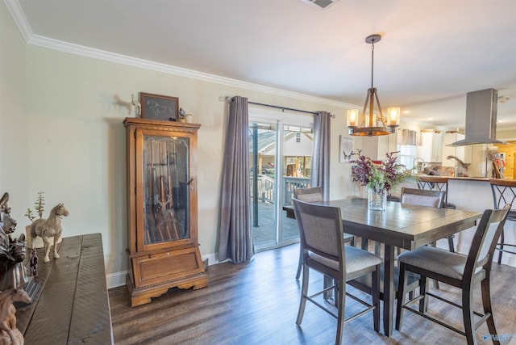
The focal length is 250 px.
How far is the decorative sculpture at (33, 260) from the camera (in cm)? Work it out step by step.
Endpoints: (33, 248), (33, 276)
Physical span ≈ 14.2 cm
Span in pixels = 276 - 248 = 28 px
Depth = focal length × physical span / span in pixels = 250 × 14.2 / 28 = 126.8 cm
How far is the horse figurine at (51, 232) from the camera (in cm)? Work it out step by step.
Endpoints: (60, 203), (45, 262)
Physical span ≈ 36.9 cm
Span in pixels = √((60 - 45)² + (262 - 203)²) = 61 px
Depth = focal length × physical span / span in pixels = 250 × 36.9 / 61 = 151.2 cm
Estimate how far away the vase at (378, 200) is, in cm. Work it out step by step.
Endpoints: (372, 188), (372, 210)
Physical span ≈ 22.6 cm
Span in pixels = 210 - 188 = 22 px
Depth = focal length × physical span / span in pixels = 250 × 22.6 / 22 = 256.8 cm
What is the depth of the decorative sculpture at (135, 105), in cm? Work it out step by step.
Endpoints: (132, 93), (139, 117)
Physical span ≈ 25.8 cm
Span in pixels = √((139 - 132)² + (117 - 93)²) = 25 px
Depth = focal length × physical span / span in pixels = 250 × 25.8 / 25 = 258.0 cm
